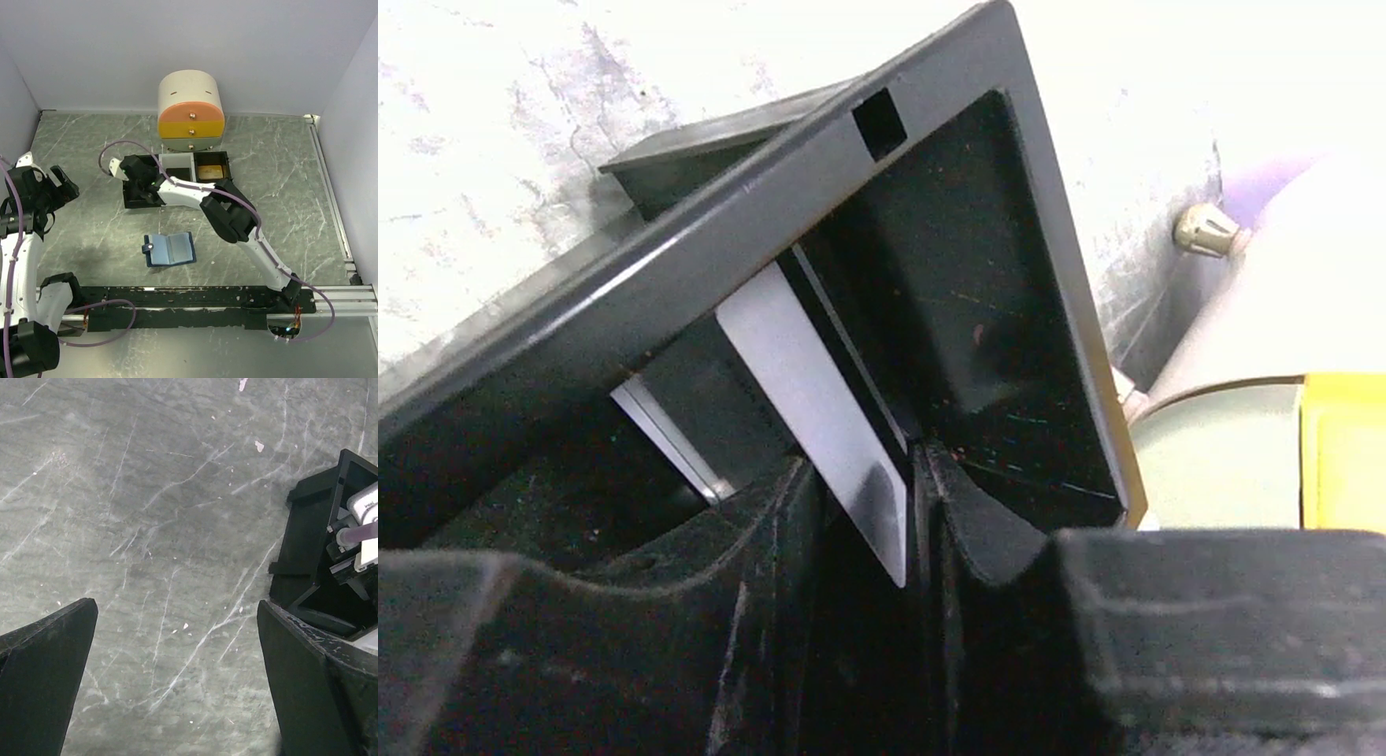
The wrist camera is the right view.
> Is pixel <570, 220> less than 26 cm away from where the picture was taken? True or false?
true
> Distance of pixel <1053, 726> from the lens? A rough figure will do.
4 cm
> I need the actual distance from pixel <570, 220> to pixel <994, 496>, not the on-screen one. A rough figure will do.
12 cm
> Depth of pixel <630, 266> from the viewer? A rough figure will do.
6 cm
